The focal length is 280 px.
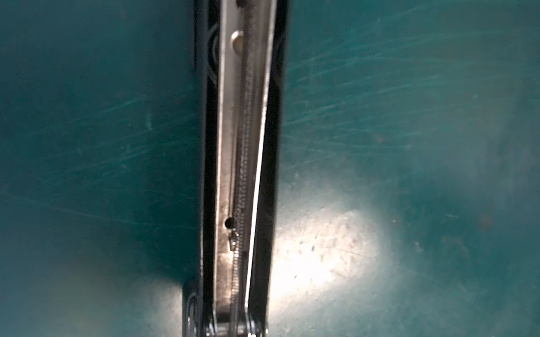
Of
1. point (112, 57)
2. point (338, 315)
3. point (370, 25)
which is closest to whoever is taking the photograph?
point (112, 57)

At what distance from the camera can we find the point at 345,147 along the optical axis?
116mm

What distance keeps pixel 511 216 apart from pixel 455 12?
0.289 ft

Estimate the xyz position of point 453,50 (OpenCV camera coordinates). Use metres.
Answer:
(0.064, -0.038, 0.120)

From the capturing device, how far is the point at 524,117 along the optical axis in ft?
0.441

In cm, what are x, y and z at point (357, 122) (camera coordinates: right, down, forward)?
(3.2, -1.5, 11.5)

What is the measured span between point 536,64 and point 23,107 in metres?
0.186

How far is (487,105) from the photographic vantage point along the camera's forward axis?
0.129m

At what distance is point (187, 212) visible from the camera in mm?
103

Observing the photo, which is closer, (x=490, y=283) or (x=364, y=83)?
(x=364, y=83)

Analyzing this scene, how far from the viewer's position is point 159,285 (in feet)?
0.345

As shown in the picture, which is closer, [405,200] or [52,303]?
[52,303]

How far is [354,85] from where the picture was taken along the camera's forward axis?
0.369ft

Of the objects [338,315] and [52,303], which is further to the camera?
[338,315]

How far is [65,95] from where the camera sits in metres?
0.085

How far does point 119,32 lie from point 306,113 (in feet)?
0.223

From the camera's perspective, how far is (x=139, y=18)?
8.8cm

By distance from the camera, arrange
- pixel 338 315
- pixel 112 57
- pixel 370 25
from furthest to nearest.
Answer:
pixel 338 315 → pixel 370 25 → pixel 112 57

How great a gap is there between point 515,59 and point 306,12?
83 mm

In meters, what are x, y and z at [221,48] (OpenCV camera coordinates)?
(-0.014, -0.031, 0.081)

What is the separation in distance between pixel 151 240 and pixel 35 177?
0.150 feet

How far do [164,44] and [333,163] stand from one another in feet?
0.240

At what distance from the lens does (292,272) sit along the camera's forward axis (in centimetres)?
12.0
